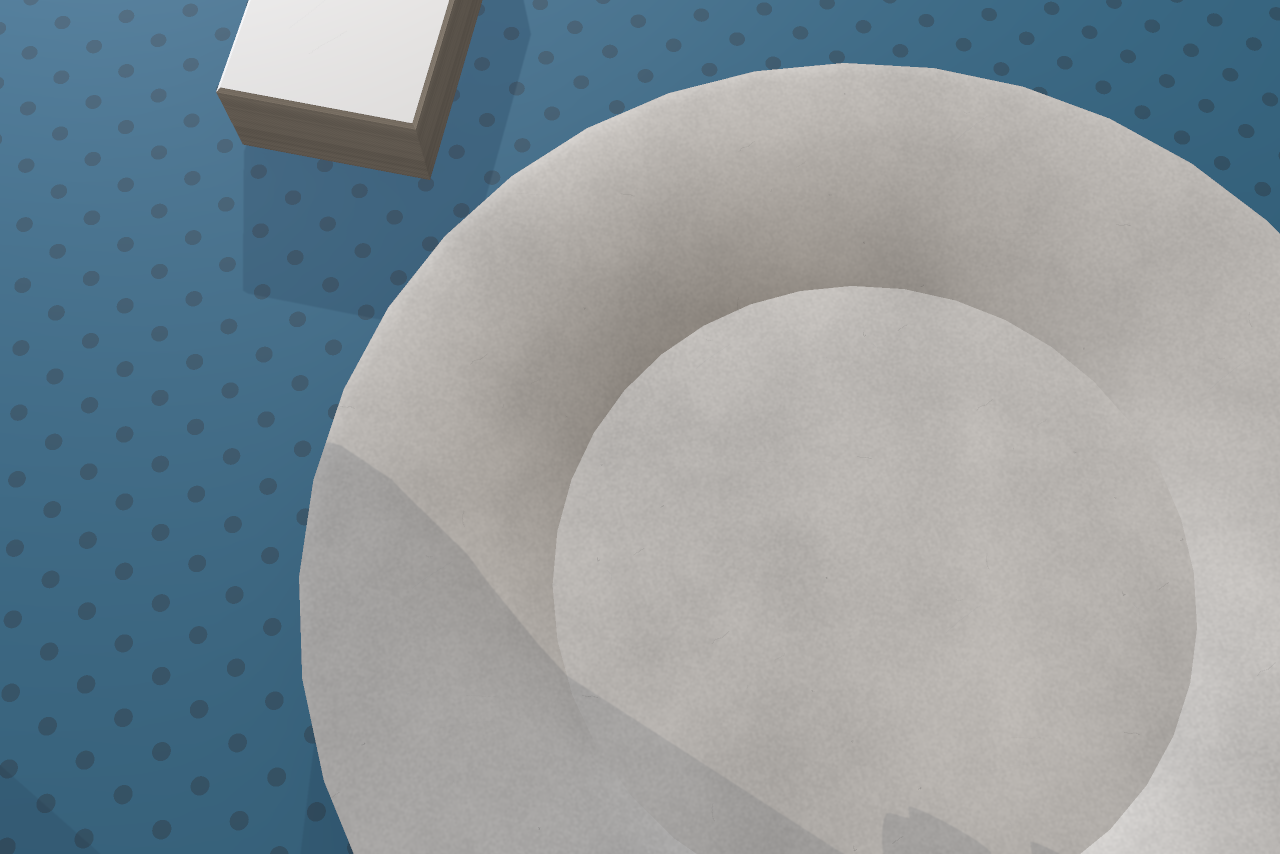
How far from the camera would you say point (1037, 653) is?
Roughly 269 mm.

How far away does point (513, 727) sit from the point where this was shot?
Roughly 260 mm from the viewpoint.

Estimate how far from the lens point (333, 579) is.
263 mm, roughly.

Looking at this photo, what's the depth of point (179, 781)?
Somewhere near 266 mm.

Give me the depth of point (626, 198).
Depth: 291 mm.

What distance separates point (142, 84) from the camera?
Somewhere near 314 mm.

